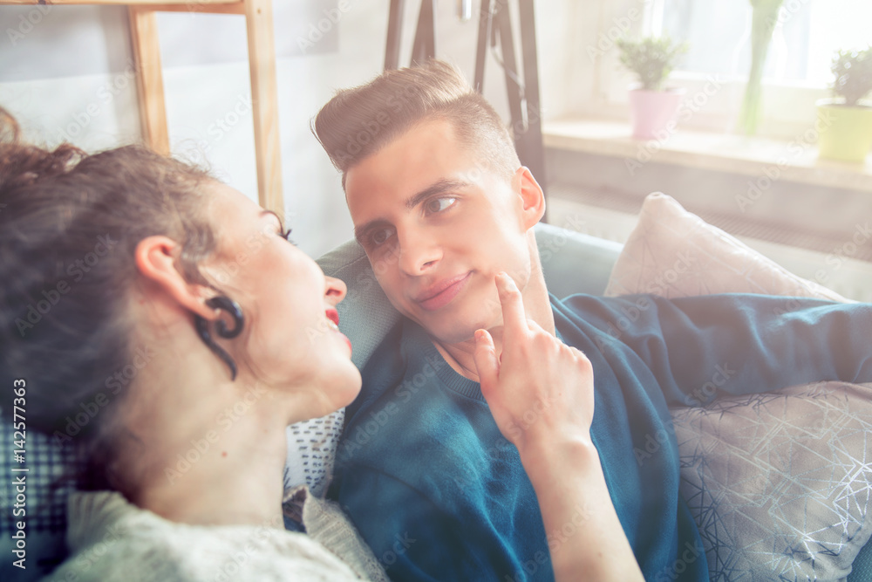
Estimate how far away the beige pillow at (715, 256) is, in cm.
87.2
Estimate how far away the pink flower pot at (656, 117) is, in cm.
144.7
